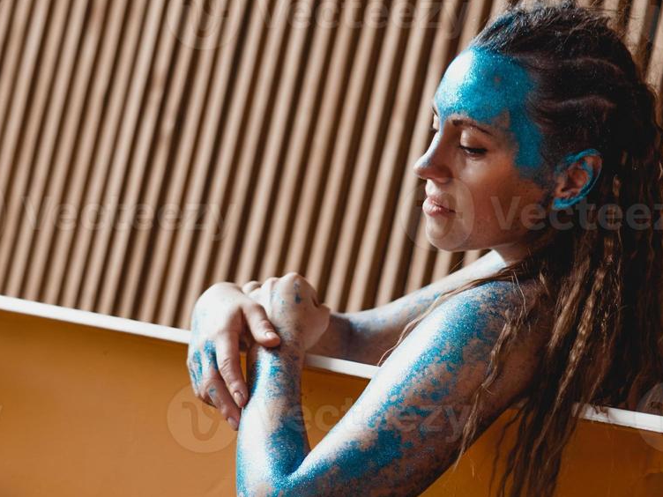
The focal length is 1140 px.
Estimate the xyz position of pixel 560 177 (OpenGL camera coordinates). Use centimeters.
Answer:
(26, 8, -133)

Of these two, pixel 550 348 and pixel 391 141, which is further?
pixel 391 141

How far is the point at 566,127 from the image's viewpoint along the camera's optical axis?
52.8 inches

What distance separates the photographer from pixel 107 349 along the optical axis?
1.58 metres

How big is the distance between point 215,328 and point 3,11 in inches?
81.9

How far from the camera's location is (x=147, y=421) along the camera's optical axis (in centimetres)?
157

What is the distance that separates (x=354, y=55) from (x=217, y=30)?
0.39 meters

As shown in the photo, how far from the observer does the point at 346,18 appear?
2.68 metres

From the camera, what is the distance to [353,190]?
2597 millimetres

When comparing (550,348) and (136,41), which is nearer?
(550,348)

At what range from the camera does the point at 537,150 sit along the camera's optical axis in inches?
52.4

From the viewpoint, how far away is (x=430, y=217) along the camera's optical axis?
139cm

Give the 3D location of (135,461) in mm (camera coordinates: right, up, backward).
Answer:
(-274, -297, -1578)

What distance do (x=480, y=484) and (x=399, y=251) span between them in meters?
1.19

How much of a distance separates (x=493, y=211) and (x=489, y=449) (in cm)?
28

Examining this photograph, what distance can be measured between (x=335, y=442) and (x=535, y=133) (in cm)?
44

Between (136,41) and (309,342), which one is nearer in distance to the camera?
(309,342)

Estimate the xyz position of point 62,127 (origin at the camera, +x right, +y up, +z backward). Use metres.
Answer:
(-0.72, 0.32, -3.01)

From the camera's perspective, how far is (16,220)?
3004 mm

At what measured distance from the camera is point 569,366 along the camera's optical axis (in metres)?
1.25

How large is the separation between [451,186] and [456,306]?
0.63 ft

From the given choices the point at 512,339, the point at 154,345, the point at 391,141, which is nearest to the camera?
the point at 512,339

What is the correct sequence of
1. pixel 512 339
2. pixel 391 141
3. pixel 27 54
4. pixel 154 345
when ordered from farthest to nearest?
pixel 27 54
pixel 391 141
pixel 154 345
pixel 512 339
